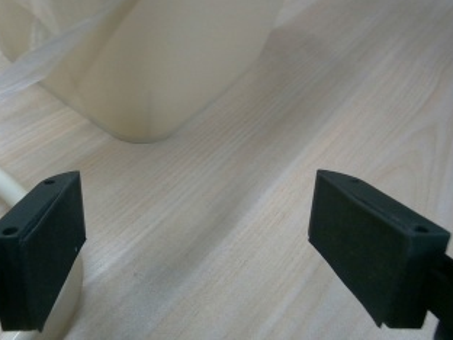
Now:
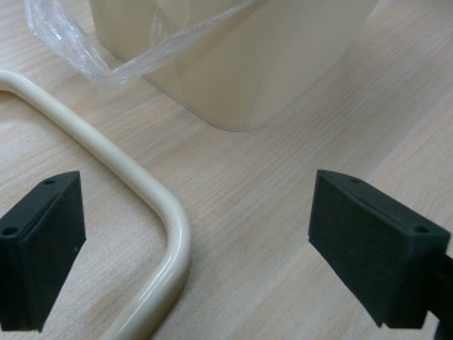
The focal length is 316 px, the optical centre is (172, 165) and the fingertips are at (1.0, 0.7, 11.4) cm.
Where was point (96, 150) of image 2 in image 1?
out of view
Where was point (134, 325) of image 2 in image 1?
out of view
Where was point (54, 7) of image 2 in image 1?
out of view
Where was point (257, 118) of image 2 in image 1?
[161, 128]
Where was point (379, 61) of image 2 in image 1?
[292, 65]
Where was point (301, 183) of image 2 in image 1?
[205, 195]
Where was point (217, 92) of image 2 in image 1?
[112, 103]
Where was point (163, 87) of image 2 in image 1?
[65, 100]
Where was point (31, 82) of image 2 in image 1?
out of view
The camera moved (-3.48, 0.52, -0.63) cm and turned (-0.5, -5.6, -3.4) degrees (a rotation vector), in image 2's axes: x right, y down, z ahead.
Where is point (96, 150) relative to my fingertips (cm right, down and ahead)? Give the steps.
In image 1: out of view, so can't triangulate
Estimated depth ≈ 15.5 cm
Right of the camera = (x − centre x) × depth ÷ focal length = (96 − 172) × 15.5 ÷ 316 = -3.7 cm
Down from the camera = (y − centre y) × depth ÷ focal length = (150 − 165) × 15.5 ÷ 316 = -0.7 cm
Offset = (right, down, depth) − fingertips = (-3.7, -0.7, 15.5) − (1.0, 0.7, 11.4) = (-4.7, -1.4, 4.1) cm
Would the fingertips close on that exact spot? no
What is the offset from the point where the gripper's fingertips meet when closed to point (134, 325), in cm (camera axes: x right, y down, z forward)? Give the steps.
In image 1: out of view, so can't triangulate
Estimated depth ≈ 11.3 cm
Right of the camera = (x − centre x) × depth ÷ focal length = (134 − 172) × 11.3 ÷ 316 = -1.4 cm
Down from the camera = (y − centre y) × depth ÷ focal length = (325 − 165) × 11.3 ÷ 316 = 5.7 cm
Offset = (right, down, depth) − fingertips = (-1.4, 5.7, 11.3) − (1.0, 0.7, 11.4) = (-2.4, 5.0, -0.1) cm
Would the fingertips close on that exact spot? no
